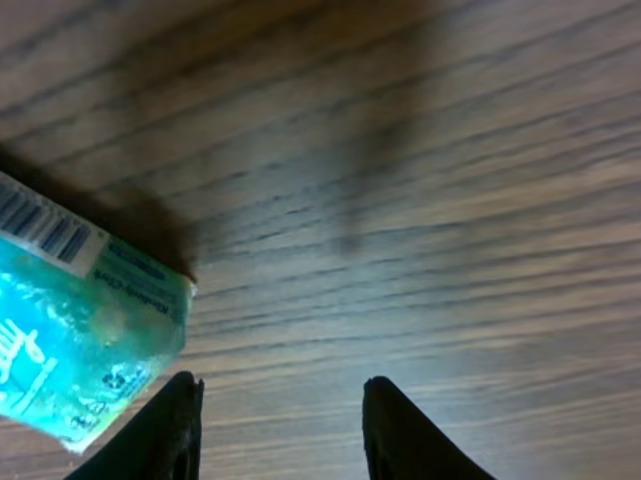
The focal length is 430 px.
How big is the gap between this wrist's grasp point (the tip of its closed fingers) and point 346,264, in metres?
0.035

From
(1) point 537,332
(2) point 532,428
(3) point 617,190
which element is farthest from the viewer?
(2) point 532,428

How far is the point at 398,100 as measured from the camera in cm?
8.9

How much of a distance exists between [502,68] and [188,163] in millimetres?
67

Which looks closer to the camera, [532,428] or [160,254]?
[160,254]

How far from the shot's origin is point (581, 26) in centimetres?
8.3

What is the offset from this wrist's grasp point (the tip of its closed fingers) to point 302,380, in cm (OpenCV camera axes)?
(0.0, 1.0, 4.3)

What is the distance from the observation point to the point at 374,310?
122mm

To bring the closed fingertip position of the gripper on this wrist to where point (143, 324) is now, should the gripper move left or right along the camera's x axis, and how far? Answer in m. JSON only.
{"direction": "left", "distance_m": 0.032}

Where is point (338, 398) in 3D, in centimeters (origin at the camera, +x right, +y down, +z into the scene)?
(0.6, 5.2, 14.3)

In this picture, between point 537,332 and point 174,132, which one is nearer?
point 174,132

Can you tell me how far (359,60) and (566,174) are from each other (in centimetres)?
5.4

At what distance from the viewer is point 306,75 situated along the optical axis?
0.280 ft

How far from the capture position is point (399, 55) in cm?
8.4

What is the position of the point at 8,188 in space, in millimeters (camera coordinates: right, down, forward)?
(-66, -11, 87)

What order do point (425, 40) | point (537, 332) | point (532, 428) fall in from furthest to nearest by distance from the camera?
point (532, 428), point (537, 332), point (425, 40)

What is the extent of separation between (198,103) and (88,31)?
0.077 ft

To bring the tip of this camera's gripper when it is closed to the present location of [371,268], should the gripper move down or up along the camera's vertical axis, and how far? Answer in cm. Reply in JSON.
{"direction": "up", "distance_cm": 2.7}

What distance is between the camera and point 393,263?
113mm

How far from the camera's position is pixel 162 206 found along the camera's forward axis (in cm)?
10.1

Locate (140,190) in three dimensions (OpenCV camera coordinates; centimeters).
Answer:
(-4.2, -1.2, 9.8)

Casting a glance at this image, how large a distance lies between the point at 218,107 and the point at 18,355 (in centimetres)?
6.4

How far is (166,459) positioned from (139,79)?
0.070 m

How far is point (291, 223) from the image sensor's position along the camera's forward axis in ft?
0.343

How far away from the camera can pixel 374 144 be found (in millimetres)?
94

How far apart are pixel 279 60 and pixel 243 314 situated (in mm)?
68
